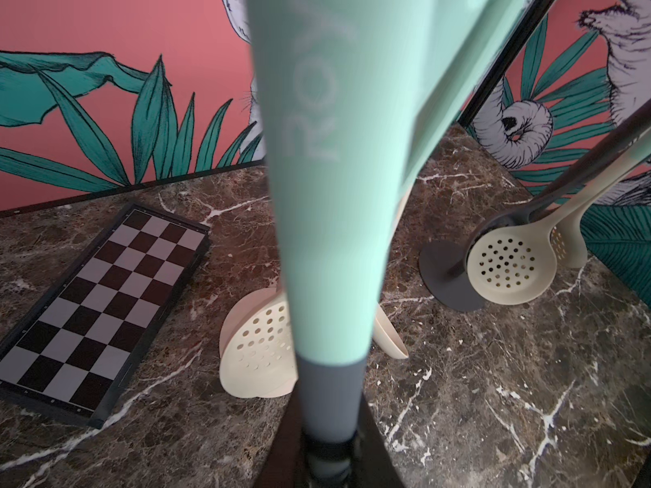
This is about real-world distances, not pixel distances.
Straight-line distance, the point at [525, 262] to the point at [218, 435]: 43.3 centimeters.
Between the point at [569, 374] and the point at [107, 236], the one that comes first in depth is the point at [107, 236].
The range from the camera to the point at [525, 262] is 36.5 centimeters.
The point at [218, 435] and the point at [568, 460] differ in depth, and the closer of them is the point at [218, 435].
